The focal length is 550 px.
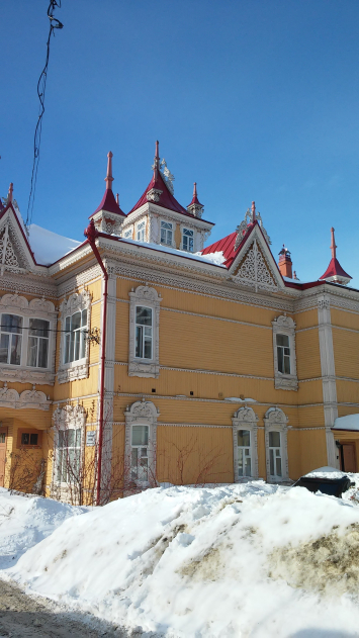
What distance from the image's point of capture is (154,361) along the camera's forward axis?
57.3 feet

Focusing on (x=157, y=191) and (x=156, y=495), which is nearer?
(x=156, y=495)

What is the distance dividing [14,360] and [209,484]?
757 centimetres

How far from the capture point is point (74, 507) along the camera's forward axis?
1108 centimetres

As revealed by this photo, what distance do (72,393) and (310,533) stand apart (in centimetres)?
1299

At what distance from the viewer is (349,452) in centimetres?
2091

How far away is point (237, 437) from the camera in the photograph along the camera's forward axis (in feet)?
62.8

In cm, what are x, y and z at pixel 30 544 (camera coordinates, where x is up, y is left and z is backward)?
(-369, 243, -901)

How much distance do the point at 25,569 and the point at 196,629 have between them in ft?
12.0

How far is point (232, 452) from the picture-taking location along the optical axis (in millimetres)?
18938

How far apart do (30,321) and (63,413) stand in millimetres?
3394

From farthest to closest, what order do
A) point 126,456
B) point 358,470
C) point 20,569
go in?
point 358,470
point 126,456
point 20,569

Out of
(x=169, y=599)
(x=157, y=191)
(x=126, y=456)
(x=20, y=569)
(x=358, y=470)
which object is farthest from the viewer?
(x=157, y=191)

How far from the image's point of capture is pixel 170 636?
4.96 meters

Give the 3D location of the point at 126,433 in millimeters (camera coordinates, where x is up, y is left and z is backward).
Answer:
(-3407, 1568, -16406)

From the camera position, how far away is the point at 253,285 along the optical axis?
20844 mm

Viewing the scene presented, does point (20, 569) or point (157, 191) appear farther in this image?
point (157, 191)

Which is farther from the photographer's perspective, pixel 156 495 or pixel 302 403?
pixel 302 403

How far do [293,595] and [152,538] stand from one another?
245cm

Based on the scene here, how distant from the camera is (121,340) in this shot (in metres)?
16.9

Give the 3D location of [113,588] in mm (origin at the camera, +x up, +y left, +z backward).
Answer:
(-3006, 732, -6125)

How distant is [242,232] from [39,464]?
1187 centimetres

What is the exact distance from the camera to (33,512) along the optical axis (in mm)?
10141
